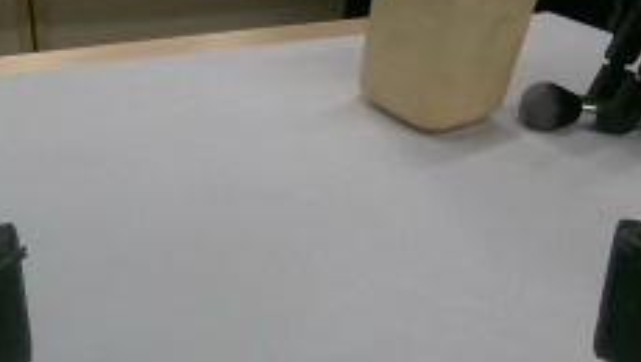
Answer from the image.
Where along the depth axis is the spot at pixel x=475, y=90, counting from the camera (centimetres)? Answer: About 40.0 centimetres from the camera.
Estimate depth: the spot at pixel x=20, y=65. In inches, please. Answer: 18.1 inches or so.
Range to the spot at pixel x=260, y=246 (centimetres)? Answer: Approximately 27.8 centimetres.
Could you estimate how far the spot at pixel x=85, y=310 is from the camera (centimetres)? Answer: Close to 22.6 centimetres.
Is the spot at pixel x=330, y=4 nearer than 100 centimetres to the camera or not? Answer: no
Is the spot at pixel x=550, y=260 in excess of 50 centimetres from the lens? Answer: no
